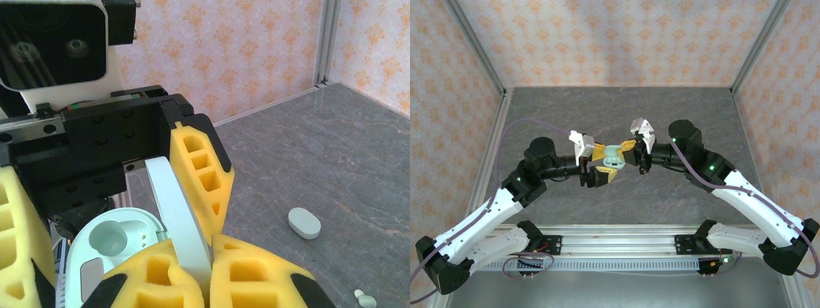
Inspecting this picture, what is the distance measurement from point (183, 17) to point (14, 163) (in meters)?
0.605

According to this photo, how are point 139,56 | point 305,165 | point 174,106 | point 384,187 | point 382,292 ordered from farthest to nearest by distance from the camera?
point 139,56 > point 305,165 > point 384,187 > point 382,292 > point 174,106

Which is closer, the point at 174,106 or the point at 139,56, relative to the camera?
the point at 174,106

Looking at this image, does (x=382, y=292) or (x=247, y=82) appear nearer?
(x=382, y=292)

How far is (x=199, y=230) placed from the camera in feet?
0.245

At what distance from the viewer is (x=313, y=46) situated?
0.793 metres

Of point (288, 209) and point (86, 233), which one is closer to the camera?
point (86, 233)

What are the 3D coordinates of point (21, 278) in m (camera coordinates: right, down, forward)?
(-0.060, 0.041, 0.081)

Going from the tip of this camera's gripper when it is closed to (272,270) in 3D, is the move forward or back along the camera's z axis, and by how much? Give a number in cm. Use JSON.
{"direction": "back", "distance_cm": 2.8}

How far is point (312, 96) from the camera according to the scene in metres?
0.768

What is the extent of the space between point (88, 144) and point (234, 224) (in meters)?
0.396

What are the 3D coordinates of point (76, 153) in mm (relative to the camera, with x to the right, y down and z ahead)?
(-73, 1, 139)

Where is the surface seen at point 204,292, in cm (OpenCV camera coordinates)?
(-0.1, 3.6, 6.5)

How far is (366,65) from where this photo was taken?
2.282ft

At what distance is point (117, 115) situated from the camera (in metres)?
0.139

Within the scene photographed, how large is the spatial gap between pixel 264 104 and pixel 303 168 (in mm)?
364

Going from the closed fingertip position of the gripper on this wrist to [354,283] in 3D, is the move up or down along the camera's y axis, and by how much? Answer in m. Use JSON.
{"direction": "down", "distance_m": 0.164}

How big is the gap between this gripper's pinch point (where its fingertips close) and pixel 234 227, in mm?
408

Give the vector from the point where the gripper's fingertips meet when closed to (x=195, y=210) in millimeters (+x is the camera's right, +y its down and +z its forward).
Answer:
(-7, -5, 36)

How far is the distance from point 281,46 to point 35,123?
0.764m

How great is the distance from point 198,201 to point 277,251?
363 mm

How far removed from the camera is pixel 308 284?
0.059m

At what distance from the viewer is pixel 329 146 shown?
0.597 metres

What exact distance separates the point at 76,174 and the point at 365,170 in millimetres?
563

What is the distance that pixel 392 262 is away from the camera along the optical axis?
0.390m

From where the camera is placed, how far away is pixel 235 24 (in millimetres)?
669

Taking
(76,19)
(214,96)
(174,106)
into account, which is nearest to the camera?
(76,19)
